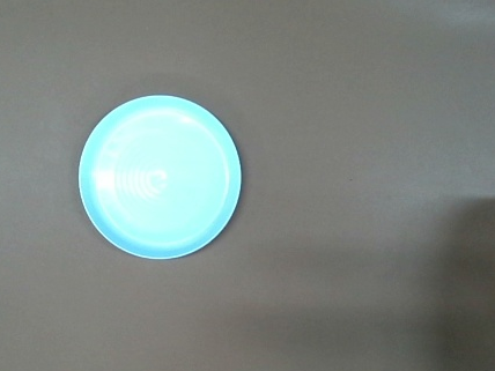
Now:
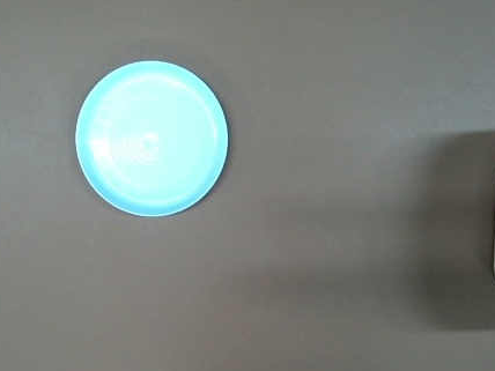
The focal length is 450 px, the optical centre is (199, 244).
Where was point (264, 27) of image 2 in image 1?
[287, 71]
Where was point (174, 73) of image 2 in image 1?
[189, 110]
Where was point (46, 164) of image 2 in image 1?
[45, 193]
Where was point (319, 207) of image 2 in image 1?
[332, 264]
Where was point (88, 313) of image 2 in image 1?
[73, 357]
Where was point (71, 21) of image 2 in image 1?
[87, 48]
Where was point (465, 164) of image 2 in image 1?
[490, 231]
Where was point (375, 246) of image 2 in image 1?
[389, 311]
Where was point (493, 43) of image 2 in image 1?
out of view
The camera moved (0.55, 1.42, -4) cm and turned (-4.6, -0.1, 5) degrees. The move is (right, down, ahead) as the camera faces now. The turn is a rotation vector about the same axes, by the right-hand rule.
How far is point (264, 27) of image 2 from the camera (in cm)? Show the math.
Match in image 1: (287, 71)
Lens distortion: small
Without the rotation = (287, 71) rotated by (4.6, 0.1, -5) degrees = (273, 21)
Parallax in x = 273 - 264 = 9 px, too small to triangulate
Depth ~ 53.8 cm
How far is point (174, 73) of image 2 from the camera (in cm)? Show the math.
Match in image 1: (189, 110)
Lens distortion: small
Without the rotation = (189, 110) rotated by (4.6, 0.1, -5) degrees = (176, 71)
Parallax in x = 176 - 174 = 2 px, too small to triangulate
Depth ~ 53.5 cm
